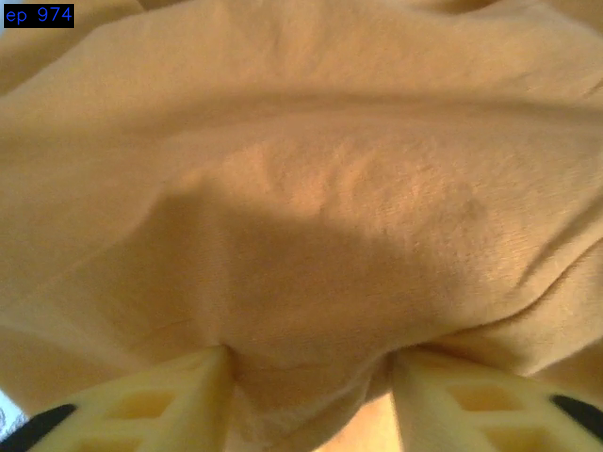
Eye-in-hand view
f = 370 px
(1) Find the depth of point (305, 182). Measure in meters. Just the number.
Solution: 0.077
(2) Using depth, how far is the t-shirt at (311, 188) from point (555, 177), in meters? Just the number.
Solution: 0.048
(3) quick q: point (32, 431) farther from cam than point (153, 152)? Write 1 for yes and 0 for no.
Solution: 0
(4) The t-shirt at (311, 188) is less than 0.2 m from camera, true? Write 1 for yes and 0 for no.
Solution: 1
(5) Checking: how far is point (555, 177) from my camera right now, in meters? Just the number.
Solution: 0.072
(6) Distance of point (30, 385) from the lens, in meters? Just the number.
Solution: 0.105
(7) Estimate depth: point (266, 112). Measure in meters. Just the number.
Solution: 0.088
